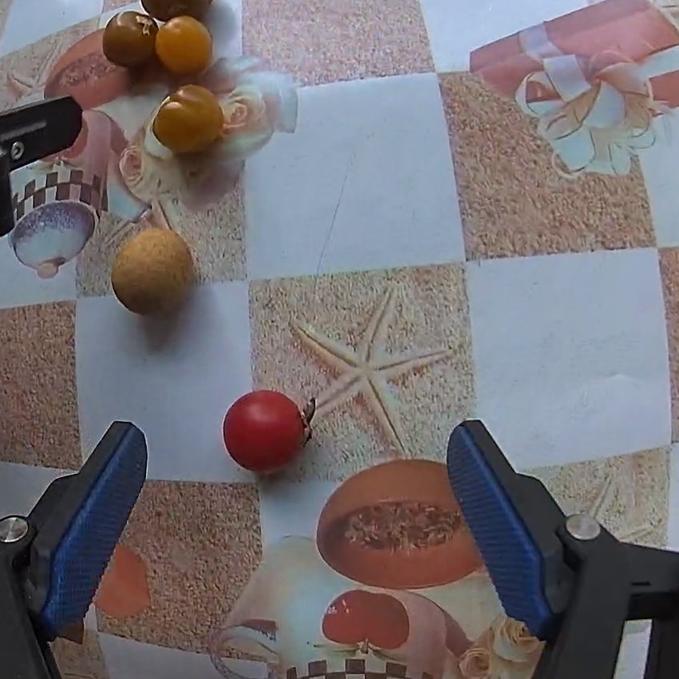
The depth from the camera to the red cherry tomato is 12.5 centimeters.
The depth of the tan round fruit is 13.4 centimeters.
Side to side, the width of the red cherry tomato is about 2.3 centimeters.
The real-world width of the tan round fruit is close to 2.4 centimeters.
